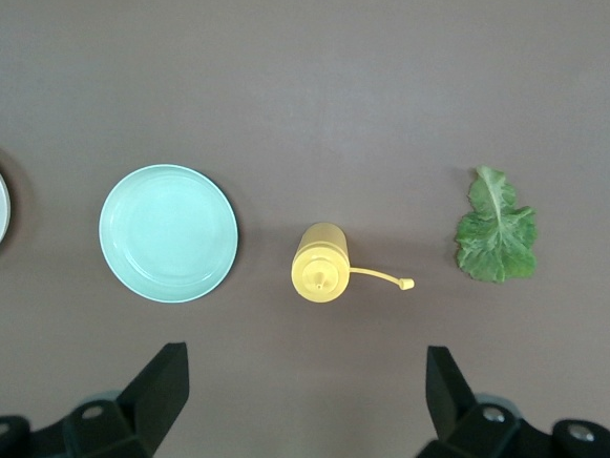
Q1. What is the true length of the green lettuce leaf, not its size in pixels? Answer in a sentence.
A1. I'd say 0.159 m.

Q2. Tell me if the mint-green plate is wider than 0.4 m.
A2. no

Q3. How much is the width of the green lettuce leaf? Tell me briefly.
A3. Just about 0.108 m.

